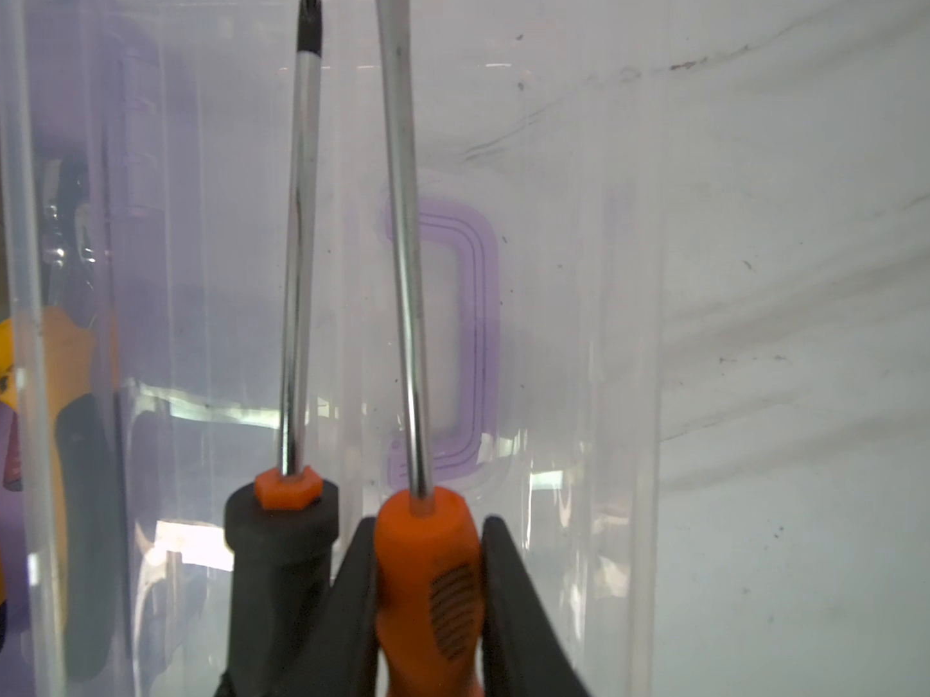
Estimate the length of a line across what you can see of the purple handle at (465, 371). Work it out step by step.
True span ≈ 12.5 cm
Opposite edges: (456, 203), (472, 472)
Apparent span = √((472 − 456)² + (472 − 203)²) = 269 px
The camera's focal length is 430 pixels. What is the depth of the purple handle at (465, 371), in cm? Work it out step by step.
Distance from the camera = focal length × true span / apparent span = 430 × 12.5 / 269 = 20.0 cm
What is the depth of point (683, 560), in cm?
21.9
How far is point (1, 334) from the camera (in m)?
0.12
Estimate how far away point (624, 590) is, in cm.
22.0
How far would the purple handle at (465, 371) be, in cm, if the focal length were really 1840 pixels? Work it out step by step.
Distance from the camera = focal length × true span / apparent span = 1840 × 12.5 / 269 = 85.5 cm
